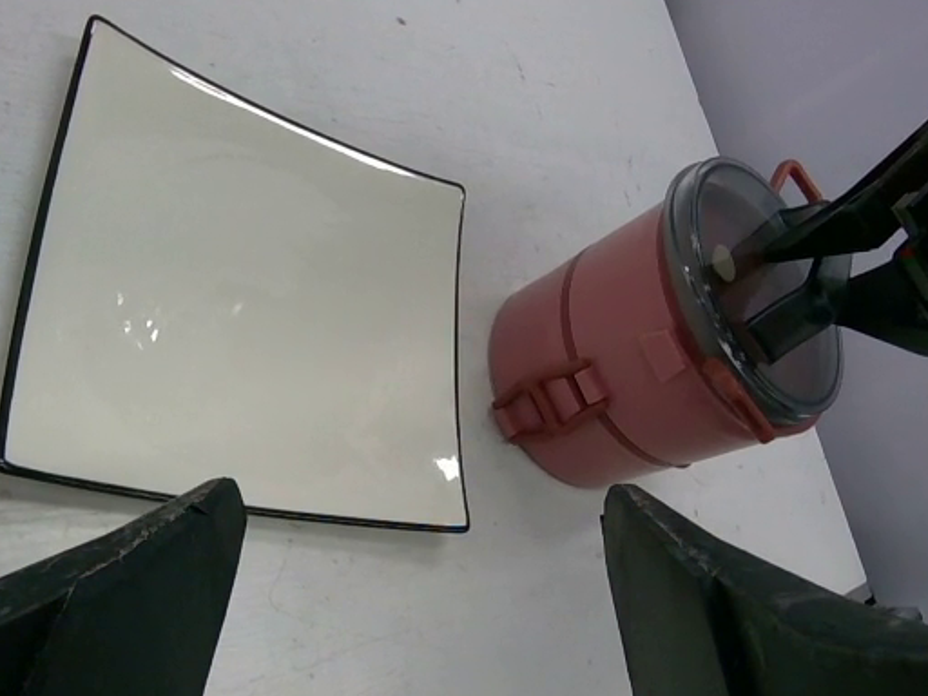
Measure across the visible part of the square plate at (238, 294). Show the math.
Physical size ≈ 21.5 cm
Edge pixels: (32, 242), (455, 315)
Size in the image = √((455 - 32)² + (315 - 242)²) = 429 px
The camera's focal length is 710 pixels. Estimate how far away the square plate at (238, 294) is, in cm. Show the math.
Distance = focal length × physical size / size in the image = 710 × 21.5 / 429 = 35.6 cm
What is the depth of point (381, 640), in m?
0.347
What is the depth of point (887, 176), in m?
0.299
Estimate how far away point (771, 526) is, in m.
0.583
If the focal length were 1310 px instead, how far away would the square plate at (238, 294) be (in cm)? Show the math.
Distance = focal length × physical size / size in the image = 1310 × 21.5 / 429 = 65.7 cm
